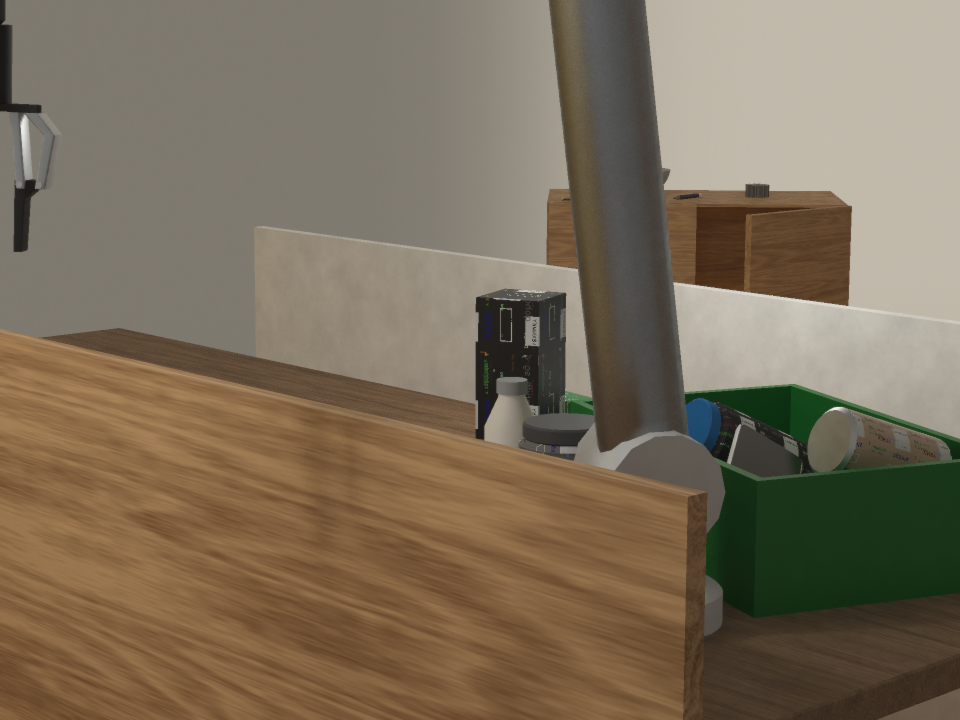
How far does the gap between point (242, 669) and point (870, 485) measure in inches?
22.44

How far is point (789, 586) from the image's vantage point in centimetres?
178.8

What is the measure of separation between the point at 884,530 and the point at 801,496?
9.3 cm

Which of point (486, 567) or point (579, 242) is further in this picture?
point (579, 242)

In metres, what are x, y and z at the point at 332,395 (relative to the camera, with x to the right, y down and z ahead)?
(-0.196, 0.047, 2.763)

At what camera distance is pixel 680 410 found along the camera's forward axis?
1707 millimetres

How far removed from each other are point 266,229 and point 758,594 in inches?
72.17

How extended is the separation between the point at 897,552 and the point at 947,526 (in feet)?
0.18

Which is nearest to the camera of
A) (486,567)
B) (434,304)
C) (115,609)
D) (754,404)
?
(486,567)

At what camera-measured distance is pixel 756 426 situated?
206.1 cm

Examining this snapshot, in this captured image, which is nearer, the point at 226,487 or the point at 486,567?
the point at 486,567

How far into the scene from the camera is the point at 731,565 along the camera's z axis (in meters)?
1.81

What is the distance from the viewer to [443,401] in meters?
2.73

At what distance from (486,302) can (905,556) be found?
1.772ft

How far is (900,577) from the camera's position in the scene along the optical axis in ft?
6.00

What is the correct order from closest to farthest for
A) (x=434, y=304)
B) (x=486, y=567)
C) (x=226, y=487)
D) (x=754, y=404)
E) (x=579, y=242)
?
(x=486, y=567), (x=579, y=242), (x=226, y=487), (x=754, y=404), (x=434, y=304)

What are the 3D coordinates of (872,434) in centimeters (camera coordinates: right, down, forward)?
(34.8, 6.6, 184.7)

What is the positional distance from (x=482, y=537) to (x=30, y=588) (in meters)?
0.69

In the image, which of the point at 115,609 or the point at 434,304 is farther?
the point at 434,304

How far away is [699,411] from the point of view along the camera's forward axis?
2053 millimetres

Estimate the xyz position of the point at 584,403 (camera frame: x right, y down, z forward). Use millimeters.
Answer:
(105, 44, 2091)

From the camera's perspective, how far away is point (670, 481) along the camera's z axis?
1.69 metres

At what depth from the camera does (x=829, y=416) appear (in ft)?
6.13
